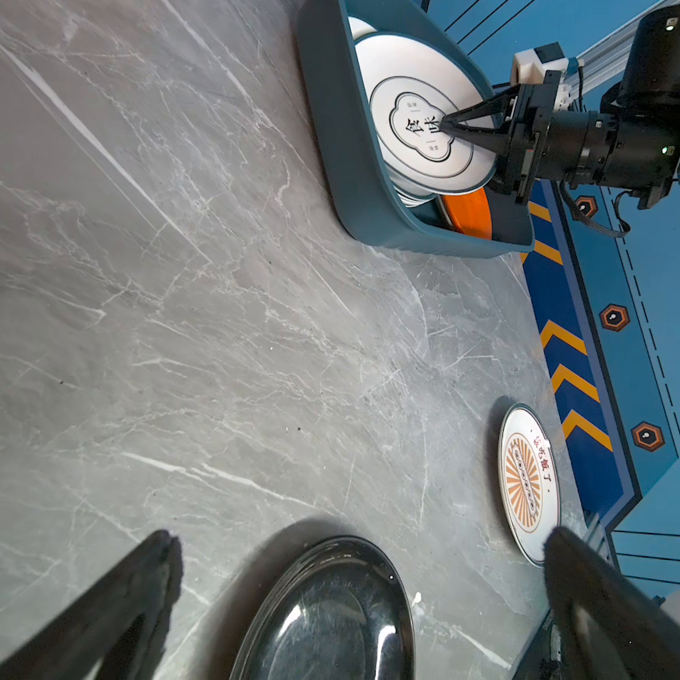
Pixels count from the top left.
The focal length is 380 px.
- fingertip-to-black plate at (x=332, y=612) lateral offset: 17 millimetres left
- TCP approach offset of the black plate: 85 millimetres
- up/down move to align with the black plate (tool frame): 176 millimetres down
